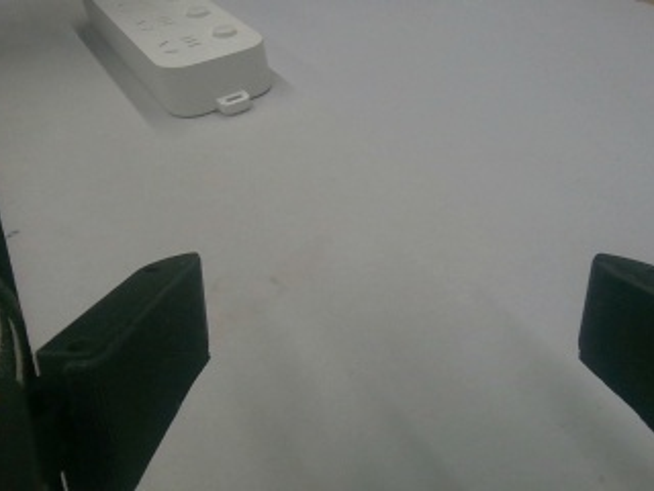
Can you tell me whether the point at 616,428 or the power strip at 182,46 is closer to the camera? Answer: The point at 616,428 is nearer.
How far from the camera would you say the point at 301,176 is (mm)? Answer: I'd say 223mm.
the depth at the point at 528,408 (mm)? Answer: Maybe 138mm.
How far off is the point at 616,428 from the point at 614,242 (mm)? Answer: 86mm or so.
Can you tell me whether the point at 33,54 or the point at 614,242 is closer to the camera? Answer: The point at 614,242 is nearer the lens.
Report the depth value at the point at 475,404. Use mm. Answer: Depth: 140mm.
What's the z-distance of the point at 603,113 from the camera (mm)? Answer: It's about 260mm away.
